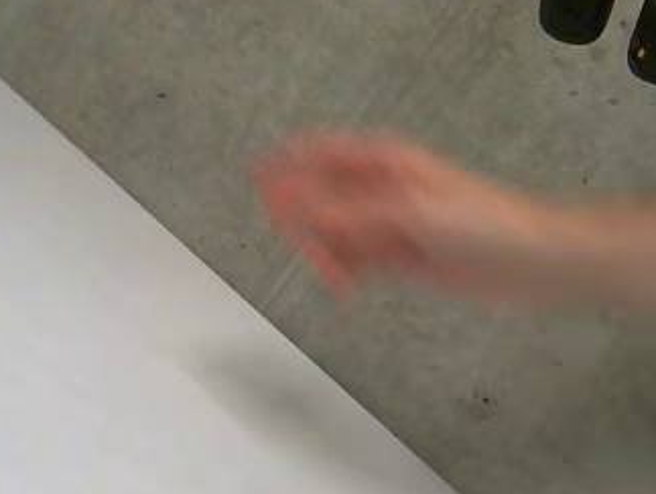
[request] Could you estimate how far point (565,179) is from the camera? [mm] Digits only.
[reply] 636
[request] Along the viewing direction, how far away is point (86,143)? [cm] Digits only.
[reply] 82.5
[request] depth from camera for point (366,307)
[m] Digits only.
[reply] 0.707
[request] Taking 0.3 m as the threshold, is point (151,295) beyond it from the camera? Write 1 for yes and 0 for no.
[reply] 1
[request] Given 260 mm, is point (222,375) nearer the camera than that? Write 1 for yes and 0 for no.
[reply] 0
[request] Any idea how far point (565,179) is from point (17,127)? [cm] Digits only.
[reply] 51.4
